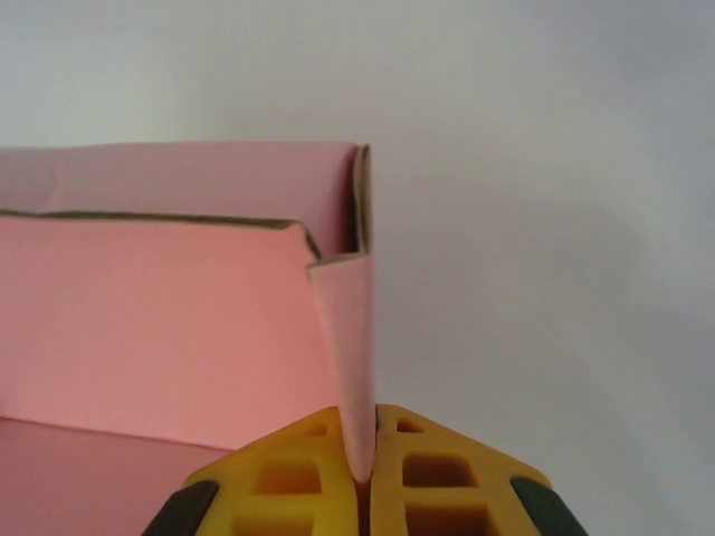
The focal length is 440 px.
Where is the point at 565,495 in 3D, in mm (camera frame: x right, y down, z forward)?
(102, 113, 215)

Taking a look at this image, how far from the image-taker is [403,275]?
232 mm

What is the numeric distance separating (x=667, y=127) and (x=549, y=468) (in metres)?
0.190

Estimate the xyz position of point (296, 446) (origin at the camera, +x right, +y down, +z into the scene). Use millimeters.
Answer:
(-11, 31, 74)

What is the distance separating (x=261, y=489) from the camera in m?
0.069

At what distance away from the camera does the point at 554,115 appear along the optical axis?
0.236m

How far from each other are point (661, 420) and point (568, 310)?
70 millimetres

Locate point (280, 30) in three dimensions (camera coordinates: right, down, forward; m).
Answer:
(-0.046, -0.138, 0.252)

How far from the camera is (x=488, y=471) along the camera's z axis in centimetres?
6.6

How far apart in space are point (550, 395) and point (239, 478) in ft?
0.643

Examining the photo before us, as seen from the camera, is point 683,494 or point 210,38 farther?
point 210,38

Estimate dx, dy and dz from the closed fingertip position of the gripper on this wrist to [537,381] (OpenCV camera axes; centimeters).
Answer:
(9.0, 2.3, 12.8)

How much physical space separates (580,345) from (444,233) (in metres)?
0.090

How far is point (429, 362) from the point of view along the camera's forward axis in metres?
0.226

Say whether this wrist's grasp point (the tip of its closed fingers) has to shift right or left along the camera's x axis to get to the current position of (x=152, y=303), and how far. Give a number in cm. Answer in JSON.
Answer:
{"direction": "left", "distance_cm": 8.5}

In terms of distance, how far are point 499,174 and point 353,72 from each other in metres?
0.100

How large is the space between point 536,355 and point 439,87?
6.05 inches

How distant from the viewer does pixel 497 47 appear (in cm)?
24.2

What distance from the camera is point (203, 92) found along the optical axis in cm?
25.1

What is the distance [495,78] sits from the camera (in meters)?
0.240

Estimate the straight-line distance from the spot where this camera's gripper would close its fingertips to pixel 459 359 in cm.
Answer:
14.1

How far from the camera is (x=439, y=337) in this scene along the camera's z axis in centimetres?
22.7

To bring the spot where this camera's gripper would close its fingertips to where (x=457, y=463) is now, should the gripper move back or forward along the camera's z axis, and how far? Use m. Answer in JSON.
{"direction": "back", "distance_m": 0.023}
